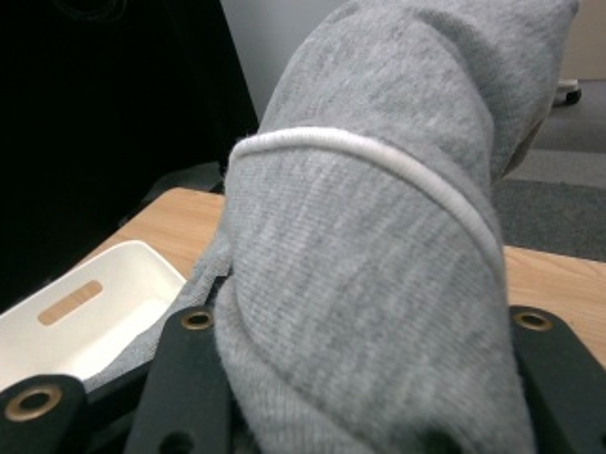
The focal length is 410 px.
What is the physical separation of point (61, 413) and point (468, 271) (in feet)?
0.23

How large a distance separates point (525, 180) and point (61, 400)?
1.56 meters

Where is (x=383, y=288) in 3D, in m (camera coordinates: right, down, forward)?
(0.012, 0.009, 0.063)

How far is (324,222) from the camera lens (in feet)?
0.23

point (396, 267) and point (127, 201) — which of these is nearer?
point (396, 267)

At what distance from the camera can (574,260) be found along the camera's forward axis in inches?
15.67

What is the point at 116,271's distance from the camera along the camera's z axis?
0.47 m

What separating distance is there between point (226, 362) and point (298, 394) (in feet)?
0.05

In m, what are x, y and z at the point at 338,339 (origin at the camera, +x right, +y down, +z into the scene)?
(0.005, 0.017, 0.062)

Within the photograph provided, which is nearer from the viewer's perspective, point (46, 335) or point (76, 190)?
point (46, 335)

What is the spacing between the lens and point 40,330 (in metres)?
0.44

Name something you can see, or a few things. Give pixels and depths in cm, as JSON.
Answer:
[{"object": "cloth", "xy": [356, 265], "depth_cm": 6.5}, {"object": "bin", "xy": [46, 341], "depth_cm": 44.6}]

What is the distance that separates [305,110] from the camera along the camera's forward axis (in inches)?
3.45

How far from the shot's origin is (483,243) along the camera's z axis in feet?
0.23

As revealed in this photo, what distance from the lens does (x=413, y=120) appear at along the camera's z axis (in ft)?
0.26

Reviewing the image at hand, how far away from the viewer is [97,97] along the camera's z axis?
4.666 ft
